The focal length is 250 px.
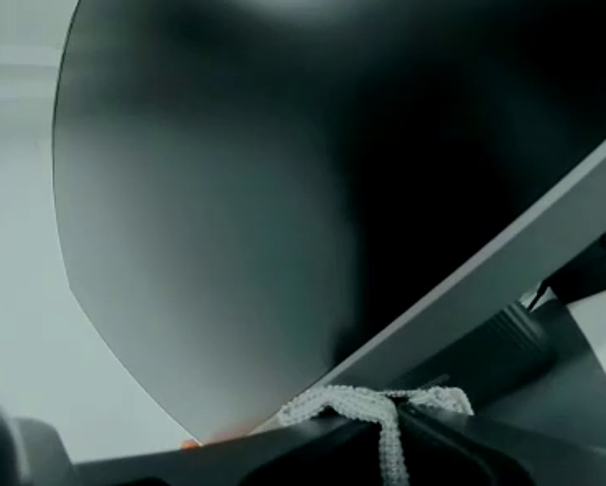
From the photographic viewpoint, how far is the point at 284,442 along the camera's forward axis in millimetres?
63

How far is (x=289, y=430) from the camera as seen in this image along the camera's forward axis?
71 millimetres

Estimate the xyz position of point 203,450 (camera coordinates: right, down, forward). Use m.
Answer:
(-0.035, 0.059, 0.062)

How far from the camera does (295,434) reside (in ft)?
0.223

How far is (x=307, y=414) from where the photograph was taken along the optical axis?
8.6 centimetres

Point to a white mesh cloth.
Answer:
(391, 447)

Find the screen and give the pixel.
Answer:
(351, 81)

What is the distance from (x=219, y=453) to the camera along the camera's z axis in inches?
2.37

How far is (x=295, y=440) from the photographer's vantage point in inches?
2.49

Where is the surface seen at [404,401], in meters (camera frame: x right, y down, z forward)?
(0.039, 0.067, 0.086)

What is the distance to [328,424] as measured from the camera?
0.245ft

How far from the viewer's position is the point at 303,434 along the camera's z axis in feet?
0.222
